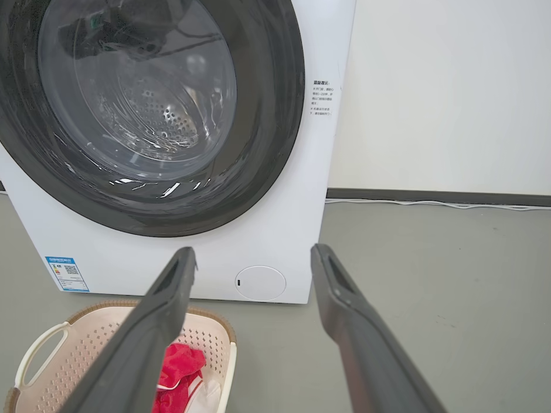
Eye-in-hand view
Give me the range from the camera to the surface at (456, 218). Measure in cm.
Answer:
105.5 centimetres
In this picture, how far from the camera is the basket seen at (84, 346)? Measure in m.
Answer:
0.457 metres
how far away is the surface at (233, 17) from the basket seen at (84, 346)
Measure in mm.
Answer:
570 millimetres
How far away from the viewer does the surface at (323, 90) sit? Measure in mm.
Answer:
451 millimetres
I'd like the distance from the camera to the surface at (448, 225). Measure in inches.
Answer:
39.9 inches
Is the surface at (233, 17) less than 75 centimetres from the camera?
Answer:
yes
